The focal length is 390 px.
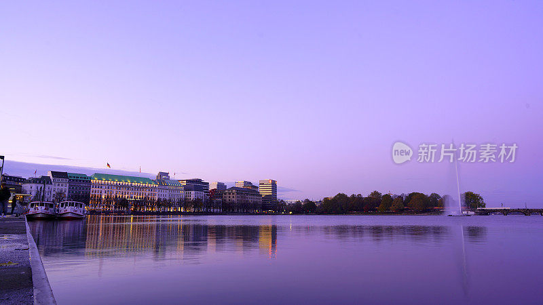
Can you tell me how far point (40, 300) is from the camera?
10.7 metres

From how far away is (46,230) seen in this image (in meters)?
50.4

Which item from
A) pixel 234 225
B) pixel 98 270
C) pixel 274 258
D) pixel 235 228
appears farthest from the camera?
pixel 234 225

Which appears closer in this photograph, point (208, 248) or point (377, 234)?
point (208, 248)

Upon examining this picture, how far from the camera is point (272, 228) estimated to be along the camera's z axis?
6400 cm

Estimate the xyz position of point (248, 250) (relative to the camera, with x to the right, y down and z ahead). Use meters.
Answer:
(-1.62, 6.98, 27.47)

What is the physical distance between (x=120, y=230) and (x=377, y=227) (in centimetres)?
4287

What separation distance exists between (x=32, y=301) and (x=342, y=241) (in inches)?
1130

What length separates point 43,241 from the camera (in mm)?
32625

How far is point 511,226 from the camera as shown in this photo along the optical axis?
256 feet

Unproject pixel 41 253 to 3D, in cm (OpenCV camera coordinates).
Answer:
(-1444, 634, 2427)

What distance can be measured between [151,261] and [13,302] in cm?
1128

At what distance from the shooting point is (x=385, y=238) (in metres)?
40.0

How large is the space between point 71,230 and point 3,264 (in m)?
39.5

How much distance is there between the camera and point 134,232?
49.7 m

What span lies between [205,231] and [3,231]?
885 inches

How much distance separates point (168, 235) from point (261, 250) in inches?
712

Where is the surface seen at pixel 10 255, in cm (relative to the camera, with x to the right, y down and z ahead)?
(-1329, 524, 1966)

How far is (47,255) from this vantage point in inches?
916

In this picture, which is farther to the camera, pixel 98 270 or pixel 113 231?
pixel 113 231

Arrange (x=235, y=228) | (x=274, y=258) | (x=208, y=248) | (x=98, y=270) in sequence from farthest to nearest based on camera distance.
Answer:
(x=235, y=228) → (x=208, y=248) → (x=274, y=258) → (x=98, y=270)

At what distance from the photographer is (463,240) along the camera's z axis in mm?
37969
